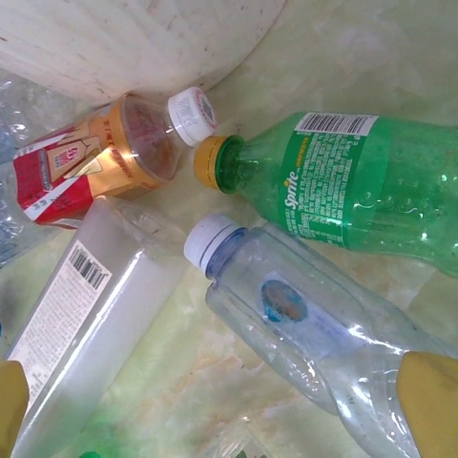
Q1. Which side should the gripper move toward to decrease its distance from the green bottle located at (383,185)?
A1. right

Q2. Toward which side edge of the image should the barcode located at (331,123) be moved to line up with the gripper?
A2. left

